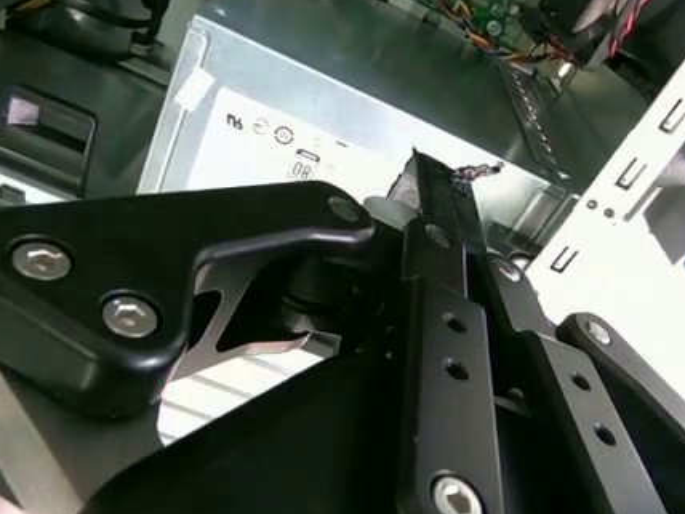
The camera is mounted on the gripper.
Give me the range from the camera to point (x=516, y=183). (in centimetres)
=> 21.8 centimetres
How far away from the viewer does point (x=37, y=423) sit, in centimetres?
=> 7.1 centimetres
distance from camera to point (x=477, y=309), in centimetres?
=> 9.9 centimetres
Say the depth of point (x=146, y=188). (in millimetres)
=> 234 millimetres
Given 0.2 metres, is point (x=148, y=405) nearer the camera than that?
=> Yes
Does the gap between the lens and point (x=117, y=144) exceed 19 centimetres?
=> Yes
